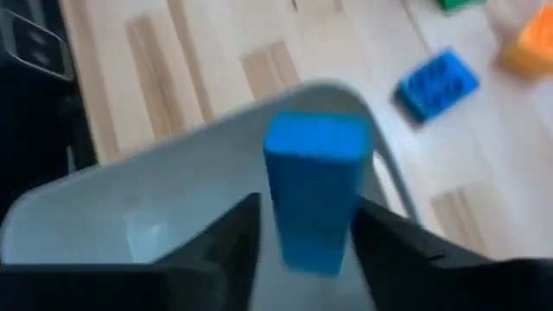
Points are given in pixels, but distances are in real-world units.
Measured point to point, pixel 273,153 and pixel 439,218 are 16.2 centimetres apart.
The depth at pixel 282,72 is 21.6 centimetres.
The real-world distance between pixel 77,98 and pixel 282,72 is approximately 18.3 centimetres.
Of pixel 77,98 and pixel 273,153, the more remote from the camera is pixel 77,98.
